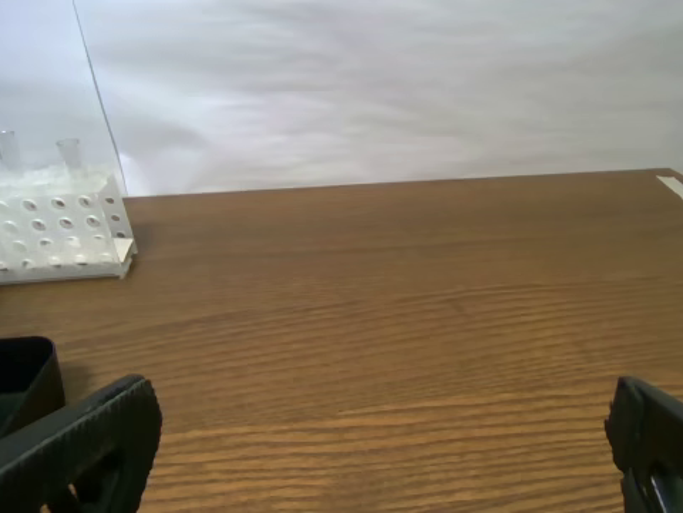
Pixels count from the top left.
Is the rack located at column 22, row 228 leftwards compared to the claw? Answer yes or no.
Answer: Yes
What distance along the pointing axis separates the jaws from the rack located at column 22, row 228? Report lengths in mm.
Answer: 260
